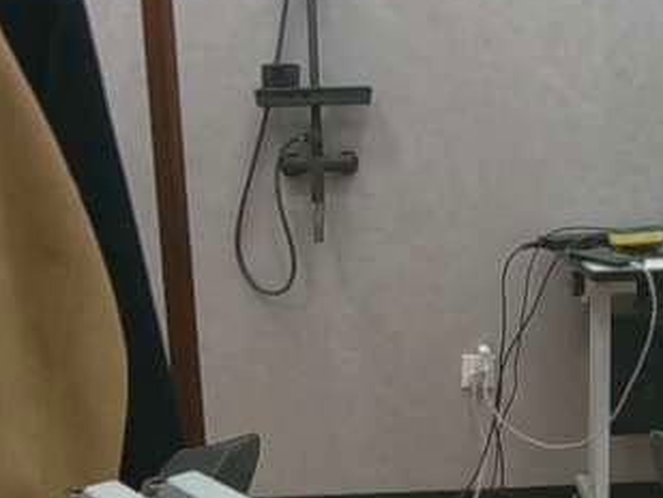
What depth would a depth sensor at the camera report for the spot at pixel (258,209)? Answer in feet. 7.1
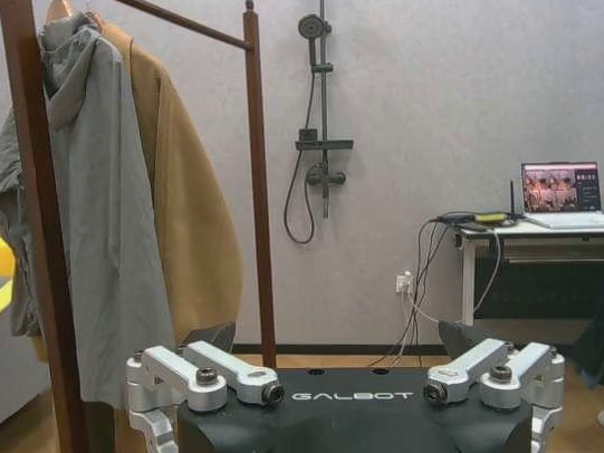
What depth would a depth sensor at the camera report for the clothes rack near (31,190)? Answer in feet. 2.6
